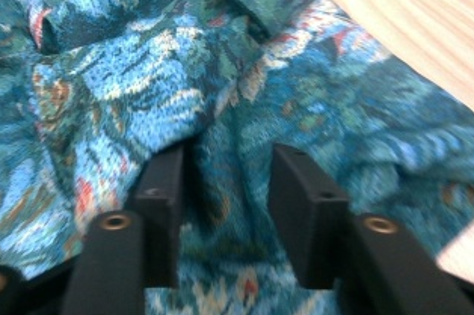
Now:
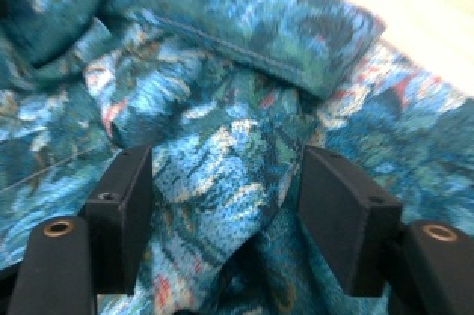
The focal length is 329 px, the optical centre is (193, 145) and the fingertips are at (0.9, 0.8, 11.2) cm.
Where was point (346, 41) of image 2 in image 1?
out of view
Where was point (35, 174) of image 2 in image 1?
out of view
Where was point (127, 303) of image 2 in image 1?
[42, 225]
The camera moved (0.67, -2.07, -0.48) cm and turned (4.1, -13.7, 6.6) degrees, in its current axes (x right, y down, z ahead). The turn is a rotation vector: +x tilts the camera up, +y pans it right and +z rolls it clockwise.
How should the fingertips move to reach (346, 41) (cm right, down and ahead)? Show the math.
In image 1: out of view, so can't triangulate
Estimated depth ≈ 15.6 cm
Right of the camera = (x - centre x) * depth / focal length = (346 - 193) * 15.6 / 329 = 7.3 cm
Down from the camera = (y - centre y) * depth / focal length = (41 - 145) * 15.6 / 329 = -4.9 cm
Offset = (right, down, depth) - fingertips = (7.3, -4.9, 15.6) - (0.9, 0.8, 11.2) = (6.4, -5.7, 4.4) cm
Is that point where the fingertips would close? no
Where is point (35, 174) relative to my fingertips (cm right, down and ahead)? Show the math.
In image 1: out of view, so can't triangulate
Estimated depth ≈ 18.7 cm
Right of the camera = (x - centre x) * depth / focal length = (35 - 193) * 18.7 / 329 = -9.0 cm
Down from the camera = (y - centre y) * depth / focal length = (174 - 145) * 18.7 / 329 = 1.6 cm
Offset = (right, down, depth) - fingertips = (-9.0, 1.6, 18.7) - (0.9, 0.8, 11.2) = (-9.9, 0.8, 7.5) cm
Is that point where the fingertips would close? no
